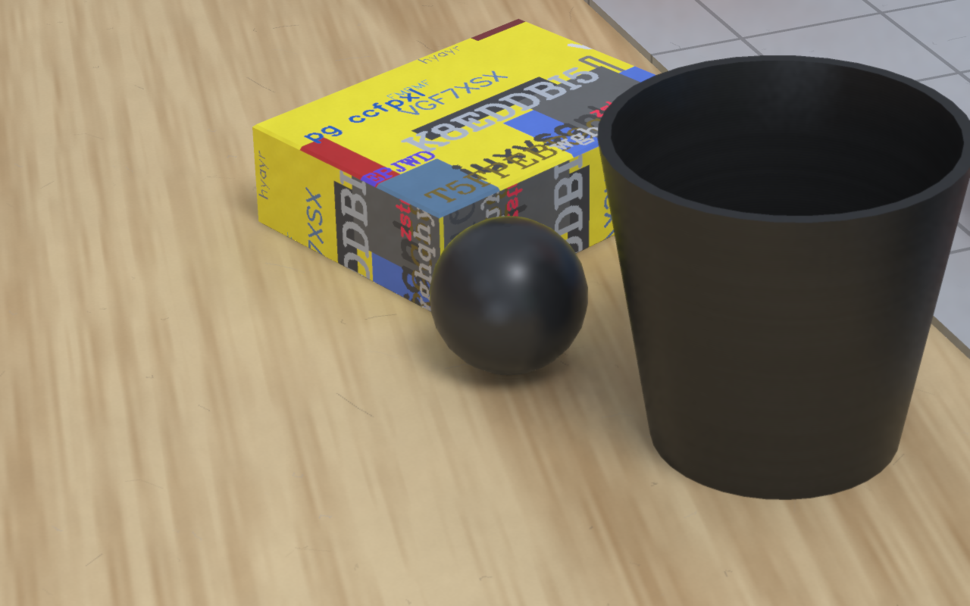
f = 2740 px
Tell me which of the cup @ 781,301 and the box @ 444,154 is more distant from the lens. Reply in plain English.
Between the cup @ 781,301 and the box @ 444,154, the one lying at greater depth is the box.
Give me the range from the camera to the ball @ 508,295. Reply in plain English.
The scene depth at the ball @ 508,295 is 64.8 centimetres.
Quick one: depth of the spot at 716,82? Reply in plain English.
The spot at 716,82 appears at a camera distance of 64.3 centimetres.
Need to know the nearer one: the spot at 243,335 or the spot at 676,257. Reply in plain English.
In this photo, of the spot at 243,335 and the spot at 676,257, the one closer to the camera is the spot at 676,257.
Tell me the distance from the viewpoint to the spot at 433,226. Reply in plain English.
The spot at 433,226 is at a depth of 68.4 centimetres.
Range to the spot at 949,97? Reply in plain English.
The z-distance from the camera to the spot at 949,97 is 79.7 centimetres.
What depth would a depth sensor at the camera report for the spot at 85,286? Reply in plain English.
The spot at 85,286 has a depth from the camera of 71.4 centimetres.
camera to the spot at 441,46 distance pls
Reply in plain English.
The image puts the spot at 441,46 at a depth of 84.1 centimetres.
